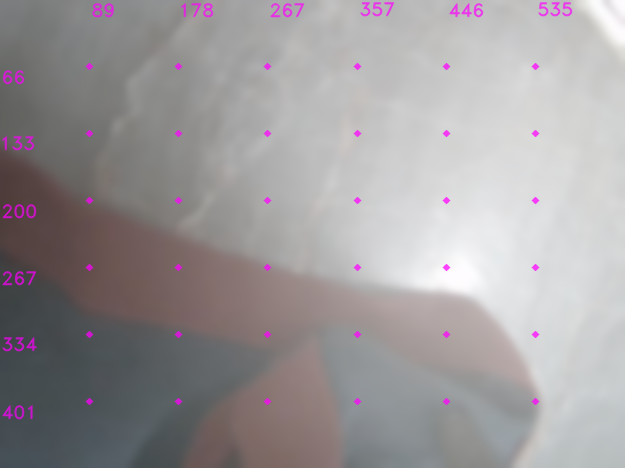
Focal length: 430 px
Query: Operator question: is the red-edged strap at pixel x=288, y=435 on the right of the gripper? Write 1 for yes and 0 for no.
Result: 0
